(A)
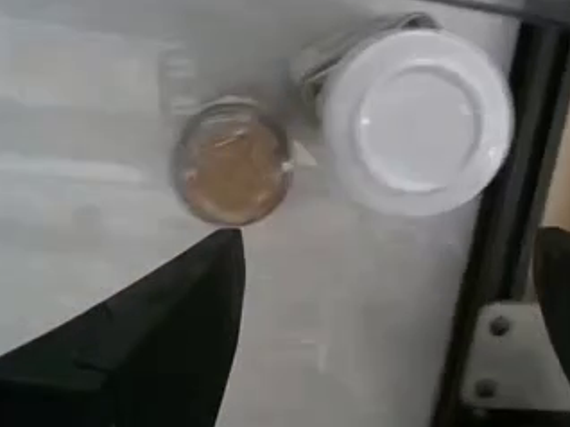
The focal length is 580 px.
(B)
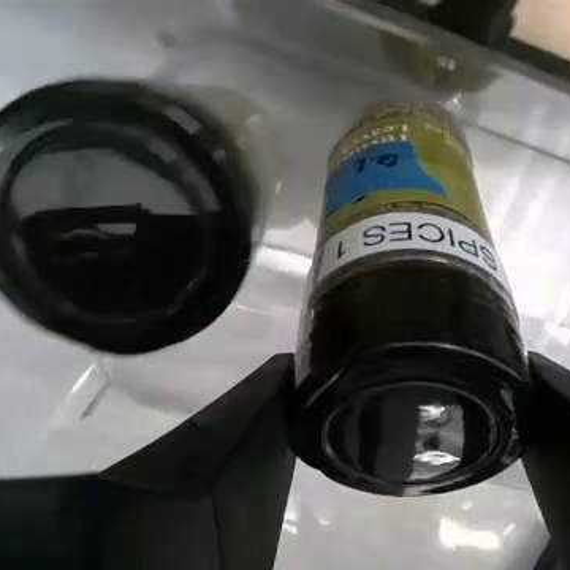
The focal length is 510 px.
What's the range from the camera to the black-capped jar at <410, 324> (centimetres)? 8.2
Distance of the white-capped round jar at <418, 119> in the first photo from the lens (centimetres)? 13.3
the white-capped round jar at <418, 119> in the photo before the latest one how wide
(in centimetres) 4.6
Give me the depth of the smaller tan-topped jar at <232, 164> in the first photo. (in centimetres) 18.3
